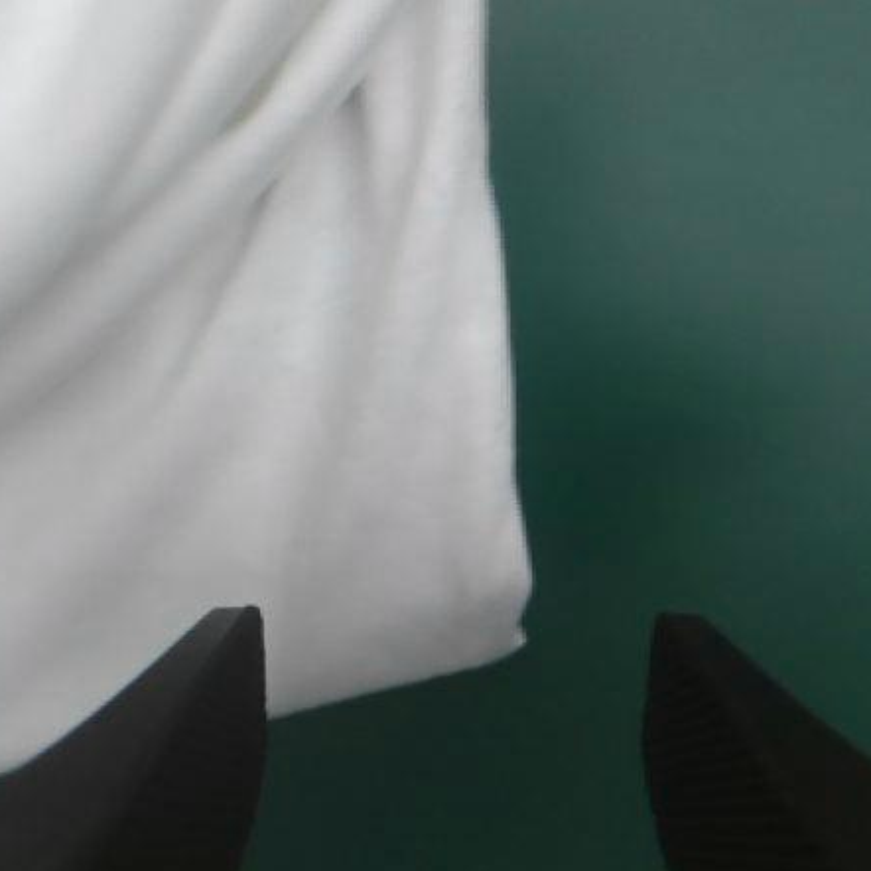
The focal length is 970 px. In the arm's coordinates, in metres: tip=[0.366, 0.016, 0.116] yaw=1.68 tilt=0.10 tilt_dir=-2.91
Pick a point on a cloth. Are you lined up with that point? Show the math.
Cloth: pixel (164, 332)
Going straight down, the gripper lands at: (456, 575)
Offset right in the image ≈ -0.043 m
Offset up in the image ≈ 0.038 m
Image right, in the arm's axes = (cos(yaw), sin(yaw)) = (cos(1.68), sin(1.68)) = (-0.109, 0.994)
Image up, in the arm's axes = (-sin(yaw), cos(yaw)) = (-0.994, -0.109)
Move = offset right × image right + offset up × image up = -0.043 × (-0.109, 0.994) + 0.038 × (-0.994, -0.109) = (-0.033, -0.047) m
New position = tip + move = (0.366, 0.016) + (-0.033, -0.047) = (0.333, -0.031) m
Length of the move = √((-0.033)² + (-0.047)²) = 0.057 m
Lined up (within 0.02 m)? 0.057 ≥ 0.02, so no
